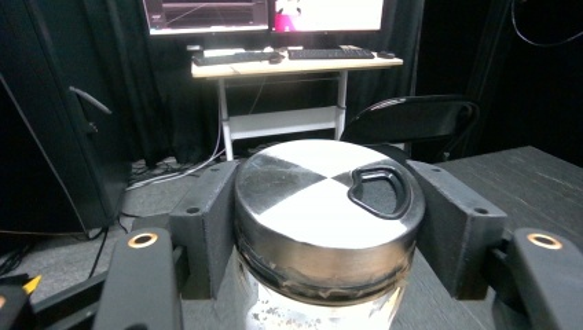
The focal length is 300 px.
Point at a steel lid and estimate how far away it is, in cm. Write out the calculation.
Position in the image: (330, 202)
Endpoints: (237, 222), (420, 222)
Apparent size = 420 - 237 = 183 px
Actual size ≈ 4.6 cm
Depth = focal length * actual size / apparent size = 300 * 4.6 / 183 = 7.5 cm
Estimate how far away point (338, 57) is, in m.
1.51
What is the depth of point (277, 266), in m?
0.07
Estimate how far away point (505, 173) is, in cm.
36.8
